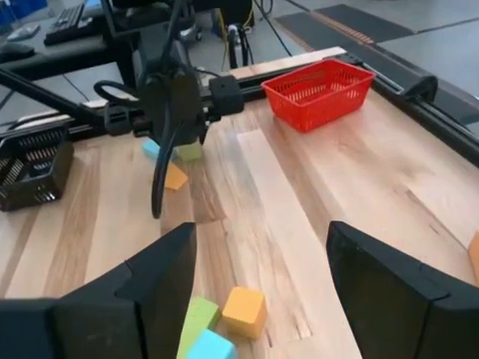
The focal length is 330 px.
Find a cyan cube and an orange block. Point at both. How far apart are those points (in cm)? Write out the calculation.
Cyan cube: at (212, 340), depth ~ 25.8 cm
Orange block: at (244, 308), depth ~ 27.5 cm
Difference across the image ~ 3.3 cm
Depth difference = 27.5 - 25.8 = 1.7 cm
Distance = sqrt(difference across the image**2 + depth difference**2) = sqrt(3.3**2 + 1.7**2) = 3.7 cm
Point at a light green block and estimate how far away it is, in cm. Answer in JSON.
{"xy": [203, 313], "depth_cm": 29.1}
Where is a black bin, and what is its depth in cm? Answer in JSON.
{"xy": [21, 182], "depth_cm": 44.0}
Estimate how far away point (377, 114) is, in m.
0.529
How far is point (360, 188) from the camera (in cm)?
40.5
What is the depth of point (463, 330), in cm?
5.2
